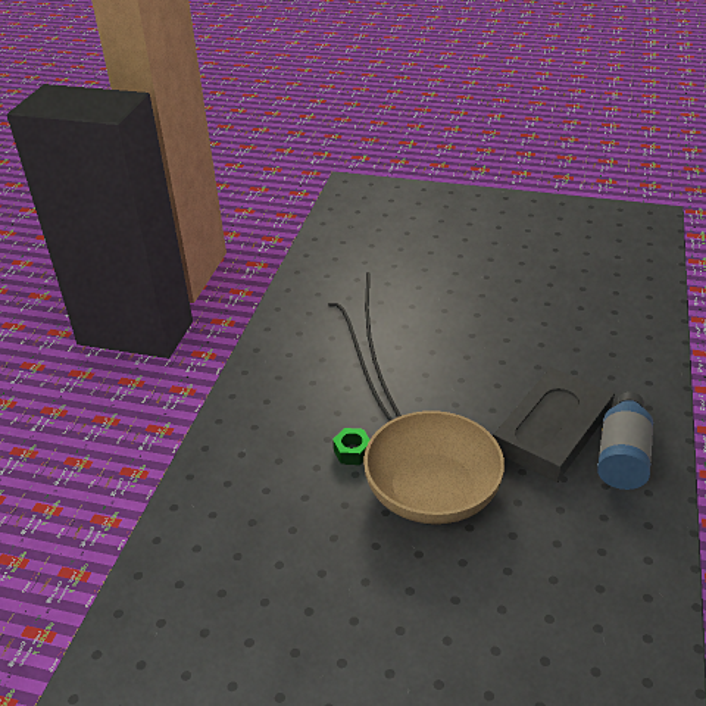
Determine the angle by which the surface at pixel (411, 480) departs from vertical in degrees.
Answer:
roughly 90°
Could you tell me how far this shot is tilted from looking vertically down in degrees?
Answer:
roughly 50°
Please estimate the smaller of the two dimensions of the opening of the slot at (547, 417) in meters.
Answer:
roughly 0.042 m
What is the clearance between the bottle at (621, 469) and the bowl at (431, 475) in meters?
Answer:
roughly 0.105 m
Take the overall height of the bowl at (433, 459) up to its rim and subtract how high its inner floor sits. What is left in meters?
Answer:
roughly 0.039 m
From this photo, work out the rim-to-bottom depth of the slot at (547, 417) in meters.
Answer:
roughly 0.005 m
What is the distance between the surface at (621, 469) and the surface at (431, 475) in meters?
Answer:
roughly 0.205 m
